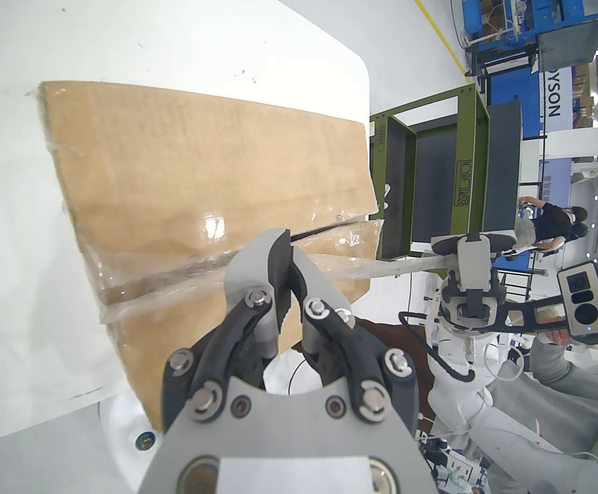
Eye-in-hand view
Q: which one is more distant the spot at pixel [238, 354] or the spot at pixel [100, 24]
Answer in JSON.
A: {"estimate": "spot at pixel [100, 24]"}
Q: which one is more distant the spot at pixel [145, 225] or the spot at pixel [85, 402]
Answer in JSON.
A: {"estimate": "spot at pixel [85, 402]"}
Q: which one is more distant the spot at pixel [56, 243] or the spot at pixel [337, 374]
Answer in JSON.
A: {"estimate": "spot at pixel [56, 243]"}
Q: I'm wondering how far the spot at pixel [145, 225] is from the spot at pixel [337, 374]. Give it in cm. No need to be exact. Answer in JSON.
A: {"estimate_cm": 14}
